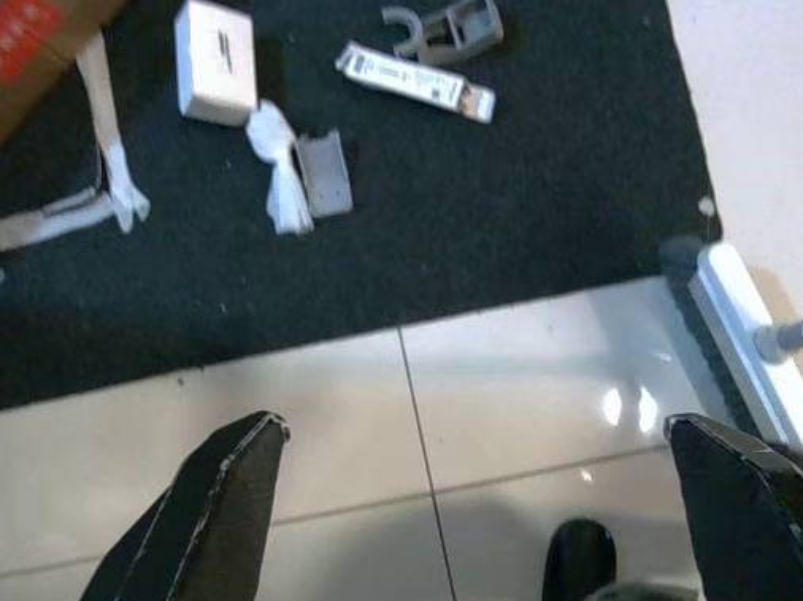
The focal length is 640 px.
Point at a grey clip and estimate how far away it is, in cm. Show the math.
Pixel: (457, 32)
Opposite edges: (408, 37), (498, 18)
Span in pixels = √((498 - 408)² + (37 - 18)²) = 92 px
True span ≈ 9.7 cm
Depth = focal length · true span / span in pixels = 640 · 9.7 / 92 = 67.5 cm
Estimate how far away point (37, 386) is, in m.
0.718
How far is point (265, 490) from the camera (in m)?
0.103
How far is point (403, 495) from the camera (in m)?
0.690
